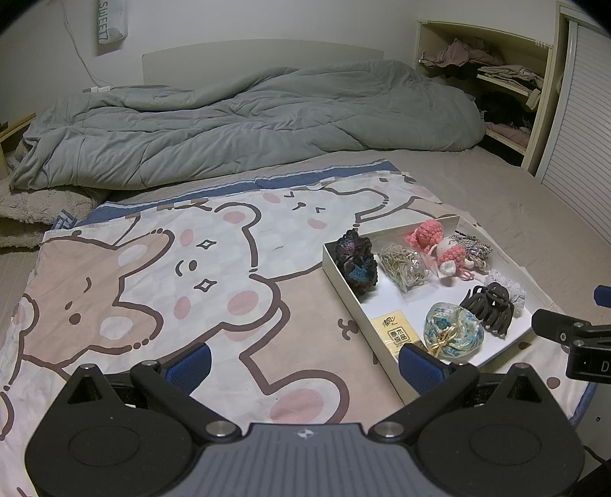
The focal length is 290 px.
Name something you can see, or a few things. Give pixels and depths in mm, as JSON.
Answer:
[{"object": "white tray", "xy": [343, 287], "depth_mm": 403}]

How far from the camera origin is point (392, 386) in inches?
12.90

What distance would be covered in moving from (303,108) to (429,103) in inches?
23.68

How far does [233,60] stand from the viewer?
37.13 inches

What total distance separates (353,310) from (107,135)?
824 millimetres

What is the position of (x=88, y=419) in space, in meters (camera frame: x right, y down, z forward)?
(-0.056, 0.036, 0.051)

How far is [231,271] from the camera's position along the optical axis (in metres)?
0.463

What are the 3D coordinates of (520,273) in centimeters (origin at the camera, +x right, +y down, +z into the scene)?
(38.9, -0.9, 40.8)

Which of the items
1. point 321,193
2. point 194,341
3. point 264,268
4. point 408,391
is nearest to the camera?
point 408,391

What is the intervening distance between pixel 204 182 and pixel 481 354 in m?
0.759

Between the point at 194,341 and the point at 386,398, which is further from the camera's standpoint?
the point at 194,341

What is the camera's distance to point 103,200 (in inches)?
26.49

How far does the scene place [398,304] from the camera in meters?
0.420

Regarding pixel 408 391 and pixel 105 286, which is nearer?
pixel 408 391

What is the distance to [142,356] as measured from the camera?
0.339 metres

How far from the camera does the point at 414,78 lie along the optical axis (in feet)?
3.501

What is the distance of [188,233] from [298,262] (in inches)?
9.17

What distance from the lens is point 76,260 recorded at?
18.07 inches
